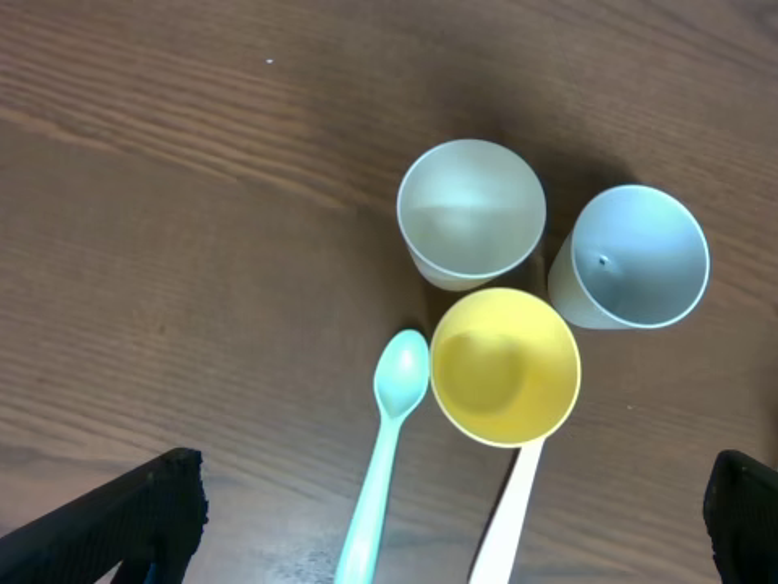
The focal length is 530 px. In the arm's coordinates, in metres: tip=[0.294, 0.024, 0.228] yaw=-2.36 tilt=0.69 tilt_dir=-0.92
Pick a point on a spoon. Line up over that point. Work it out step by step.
Spoon: at (402, 370)
Spot straight below the gripper: (402, 434)
Offset right in the picture ≈ -0.002 m
Offset up in the picture ≈ 0.039 m
Picture right, in the arm's axes = (cos(yaw), sin(yaw)) = (cos(-2.36), sin(-2.36)) = (-0.710, -0.704)
Picture up, in the arm's axes = (-sin(yaw), cos(yaw)) = (0.704, -0.710)
Move = offset right × picture right + offset up × picture up = -0.002 × (-0.710, -0.704) + 0.039 × (0.704, -0.710) = (0.029, -0.026) m
Target = tip + move = (0.294, 0.024) + (0.029, -0.026) = (0.323, -0.002) m
Distance to move = √(0.029² + (-0.026)²) = 0.039 m
Lined up to begin with (within 0.02 m)? 0.039 ≥ 0.02, so no
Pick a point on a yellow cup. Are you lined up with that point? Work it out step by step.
Yellow cup: at (503, 347)
Spot straight below the gripper: (402, 434)
Offset right in the picture ≈ 0.061 m
Offset up in the picture ≈ 0.055 m
Picture right, in the arm's axes = (cos(yaw), sin(yaw)) = (cos(-2.36), sin(-2.36)) = (-0.710, -0.704)
Picture up, in the arm's axes = (-sin(yaw), cos(yaw)) = (0.704, -0.710)
Move = offset right × picture right + offset up × picture up = 0.061 × (-0.710, -0.704) + 0.055 × (0.704, -0.710) = (-0.005, -0.082) m
Target = tip + move = (0.294, 0.024) + (-0.005, -0.082) = (0.289, -0.058) m
Distance to move = √((-0.005)² + (-0.082)²) = 0.082 m
Lined up (within 0.02 m)? 0.082 ≥ 0.02, so no
